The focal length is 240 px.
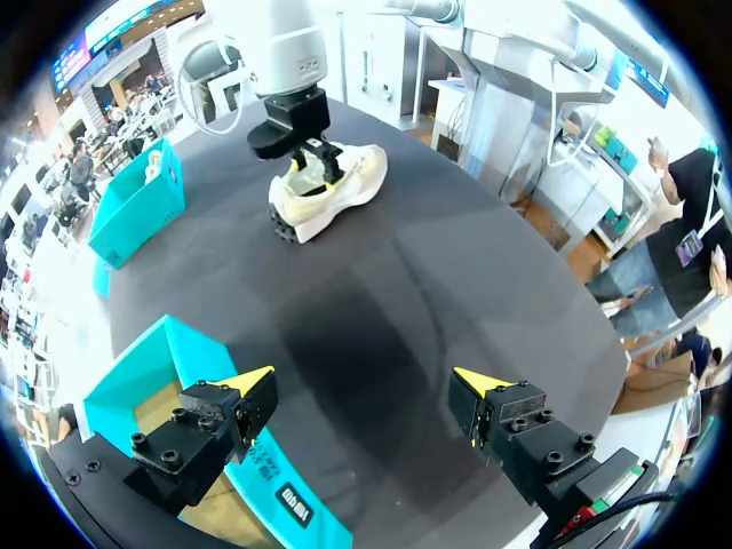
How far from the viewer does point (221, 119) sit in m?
0.788

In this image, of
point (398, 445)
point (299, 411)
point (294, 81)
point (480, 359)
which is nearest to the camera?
point (294, 81)

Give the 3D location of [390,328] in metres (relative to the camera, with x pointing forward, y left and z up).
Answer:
(0.352, -0.040, -0.072)

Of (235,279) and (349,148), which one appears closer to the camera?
(235,279)

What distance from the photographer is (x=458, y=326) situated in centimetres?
35.0

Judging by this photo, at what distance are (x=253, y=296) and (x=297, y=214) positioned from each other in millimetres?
157

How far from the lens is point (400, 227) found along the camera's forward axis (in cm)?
44.0

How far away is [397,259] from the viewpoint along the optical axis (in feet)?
1.338

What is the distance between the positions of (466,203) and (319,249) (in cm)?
32.4

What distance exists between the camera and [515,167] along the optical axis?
0.695 metres

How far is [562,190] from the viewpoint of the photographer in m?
0.801

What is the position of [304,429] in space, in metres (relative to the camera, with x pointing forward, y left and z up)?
(0.283, 0.082, -0.207)

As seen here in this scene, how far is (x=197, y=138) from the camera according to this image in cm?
71.6

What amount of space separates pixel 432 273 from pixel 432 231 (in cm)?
9.2

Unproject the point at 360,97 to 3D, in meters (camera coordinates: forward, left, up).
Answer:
(2.430, 0.036, 2.307)

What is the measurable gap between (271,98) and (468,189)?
1.468ft

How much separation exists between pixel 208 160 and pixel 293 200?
533 mm

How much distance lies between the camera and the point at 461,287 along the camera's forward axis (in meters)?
0.381

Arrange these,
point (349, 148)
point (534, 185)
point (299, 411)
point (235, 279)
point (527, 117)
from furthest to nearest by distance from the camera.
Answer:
point (534, 185), point (527, 117), point (349, 148), point (235, 279), point (299, 411)

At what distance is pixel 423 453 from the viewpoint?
26.4cm

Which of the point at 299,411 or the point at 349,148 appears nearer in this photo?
the point at 299,411

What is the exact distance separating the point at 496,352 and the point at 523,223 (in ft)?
1.014

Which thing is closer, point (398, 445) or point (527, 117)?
point (398, 445)
